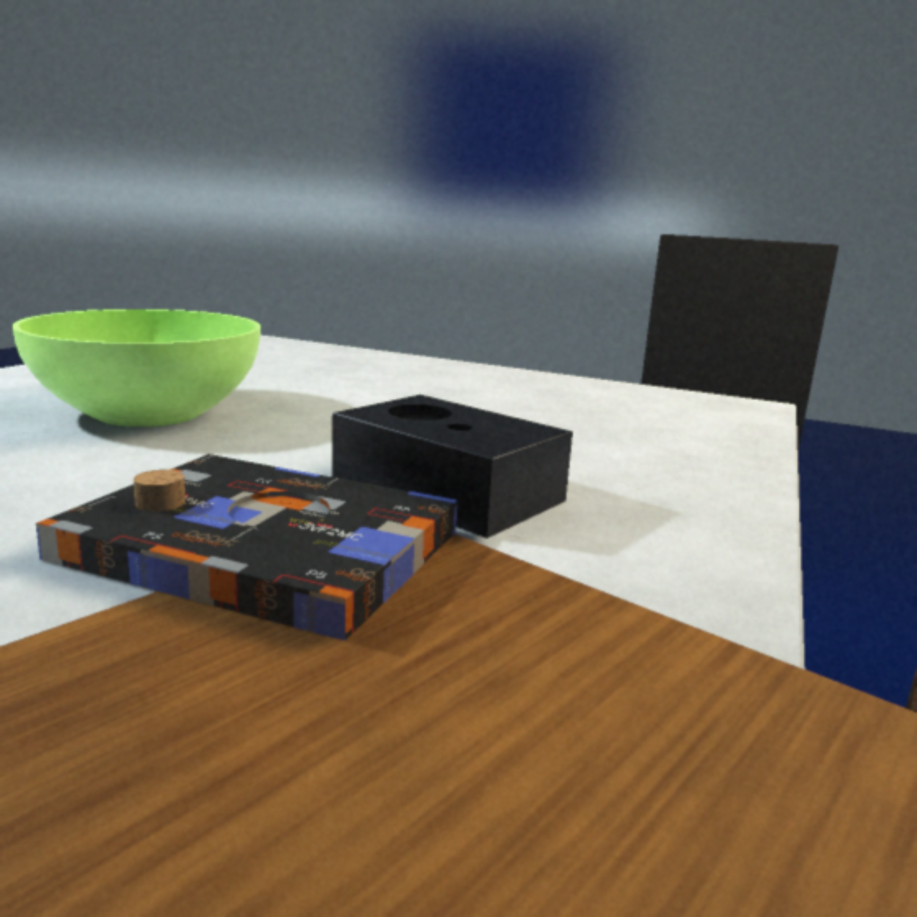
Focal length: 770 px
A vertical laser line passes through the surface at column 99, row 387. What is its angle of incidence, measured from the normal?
61 deg
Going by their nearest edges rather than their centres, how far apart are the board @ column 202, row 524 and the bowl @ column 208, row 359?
4.0 inches
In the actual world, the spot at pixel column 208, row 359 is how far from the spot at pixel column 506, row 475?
10.2 inches
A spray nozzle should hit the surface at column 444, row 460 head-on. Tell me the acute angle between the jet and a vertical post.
90 deg
